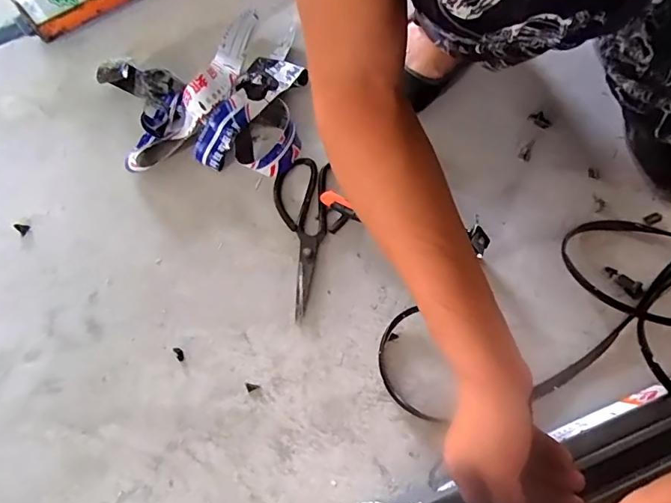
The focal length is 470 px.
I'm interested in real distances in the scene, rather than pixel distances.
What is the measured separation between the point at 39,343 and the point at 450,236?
0.39 metres

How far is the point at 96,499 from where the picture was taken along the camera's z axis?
40.1 cm

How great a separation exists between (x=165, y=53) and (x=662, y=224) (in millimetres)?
613

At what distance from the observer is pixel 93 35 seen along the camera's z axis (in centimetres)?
55.1

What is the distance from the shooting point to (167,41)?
0.57 meters

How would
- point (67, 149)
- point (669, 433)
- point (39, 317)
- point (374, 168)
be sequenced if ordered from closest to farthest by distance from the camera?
point (374, 168) → point (669, 433) → point (39, 317) → point (67, 149)

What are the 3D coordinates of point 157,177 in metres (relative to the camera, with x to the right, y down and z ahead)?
(-0.192, -0.080, 0.503)

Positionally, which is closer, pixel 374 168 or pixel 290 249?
pixel 374 168

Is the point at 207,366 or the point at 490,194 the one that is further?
the point at 490,194

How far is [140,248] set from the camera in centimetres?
47.9

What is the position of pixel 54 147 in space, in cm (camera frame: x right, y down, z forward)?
(-30.6, -11.3, 50.8)

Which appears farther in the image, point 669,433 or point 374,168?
point 669,433

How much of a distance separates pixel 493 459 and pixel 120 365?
1.076ft

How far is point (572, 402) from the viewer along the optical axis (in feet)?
1.45

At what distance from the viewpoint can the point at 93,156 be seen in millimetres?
511

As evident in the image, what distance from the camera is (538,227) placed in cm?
50.1

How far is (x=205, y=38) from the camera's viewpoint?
0.57 metres

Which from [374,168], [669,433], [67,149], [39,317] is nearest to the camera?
[374,168]

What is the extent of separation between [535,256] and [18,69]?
0.62 metres

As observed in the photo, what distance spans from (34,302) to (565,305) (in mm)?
525

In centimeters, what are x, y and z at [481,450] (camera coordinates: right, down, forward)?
(9.9, 13.3, 31.6)

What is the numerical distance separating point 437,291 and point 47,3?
0.53m

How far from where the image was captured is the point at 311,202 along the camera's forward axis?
49.7 centimetres
